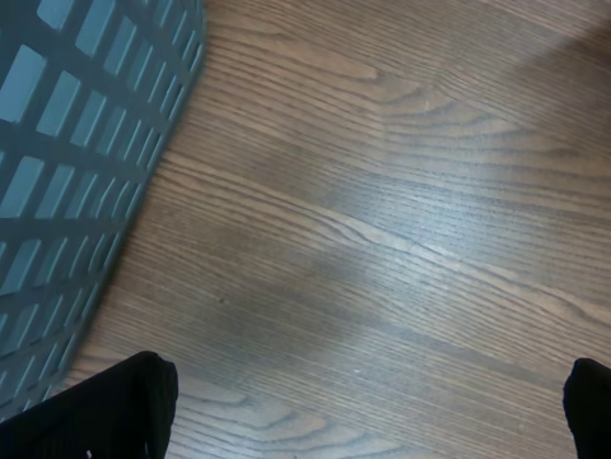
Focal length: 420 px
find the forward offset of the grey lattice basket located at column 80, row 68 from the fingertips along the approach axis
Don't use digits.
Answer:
Eleven centimetres.
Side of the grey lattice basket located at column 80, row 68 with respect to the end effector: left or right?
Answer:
Left.
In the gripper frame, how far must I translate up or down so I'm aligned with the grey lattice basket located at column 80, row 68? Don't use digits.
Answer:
Up six centimetres.
